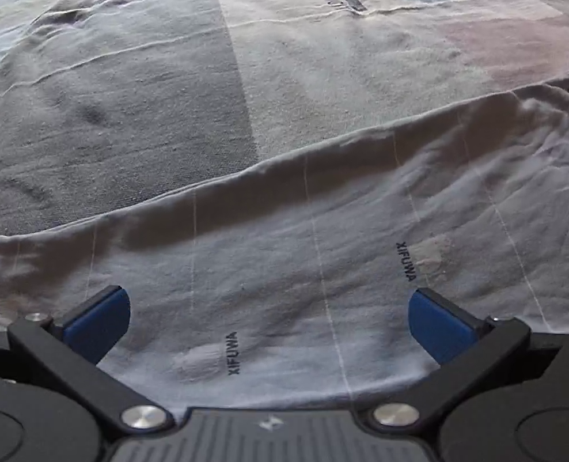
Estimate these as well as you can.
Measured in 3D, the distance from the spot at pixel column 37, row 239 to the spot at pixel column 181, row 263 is 7.5 centimeters.
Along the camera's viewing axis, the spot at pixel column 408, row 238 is 18.3 centimeters out.
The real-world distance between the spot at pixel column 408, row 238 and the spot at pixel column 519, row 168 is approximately 8.0 centimeters.
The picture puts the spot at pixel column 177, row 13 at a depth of 36.3 centimeters.
